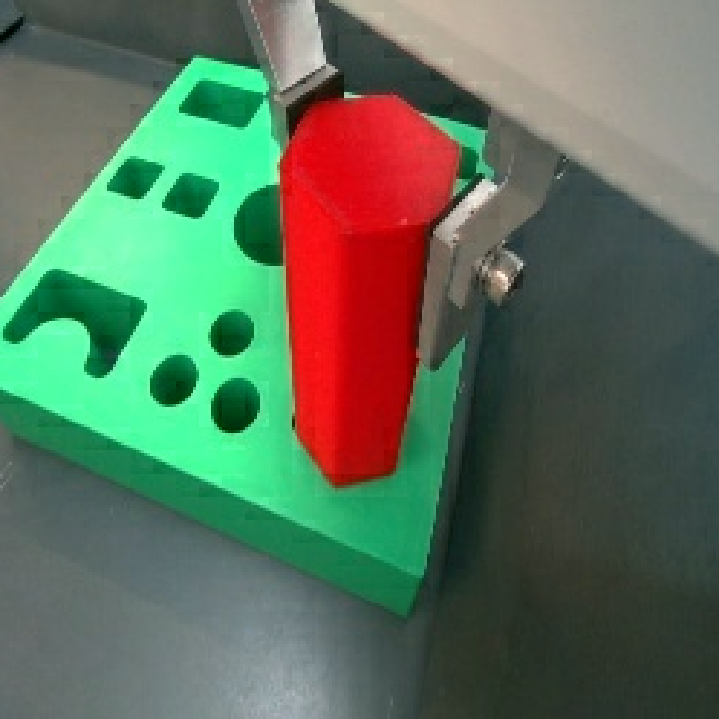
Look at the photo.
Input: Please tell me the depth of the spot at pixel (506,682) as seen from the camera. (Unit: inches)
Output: Around 6.8in.
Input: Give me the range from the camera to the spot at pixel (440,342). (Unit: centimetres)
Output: Looks like 13.2cm.
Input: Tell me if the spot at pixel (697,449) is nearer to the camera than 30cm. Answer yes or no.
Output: yes
